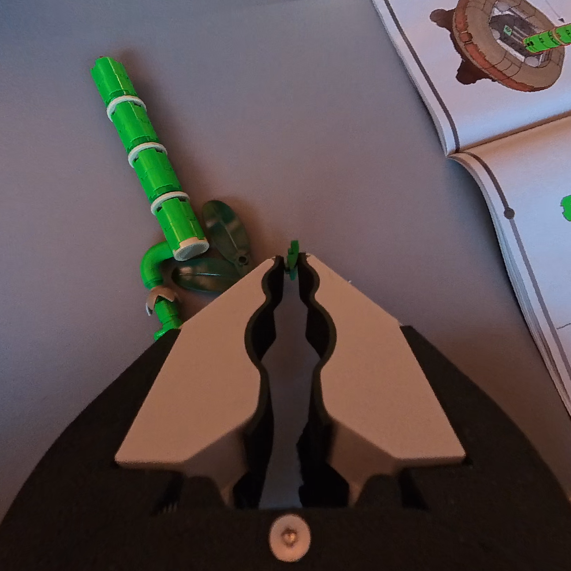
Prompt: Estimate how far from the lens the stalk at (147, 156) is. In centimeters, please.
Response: 15.9 centimeters.

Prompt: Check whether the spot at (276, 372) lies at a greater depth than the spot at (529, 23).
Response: No.

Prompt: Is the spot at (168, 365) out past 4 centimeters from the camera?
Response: Yes.

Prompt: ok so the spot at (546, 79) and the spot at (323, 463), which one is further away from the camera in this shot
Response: The spot at (546, 79).

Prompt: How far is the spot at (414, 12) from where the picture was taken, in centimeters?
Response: 19.4 centimeters.

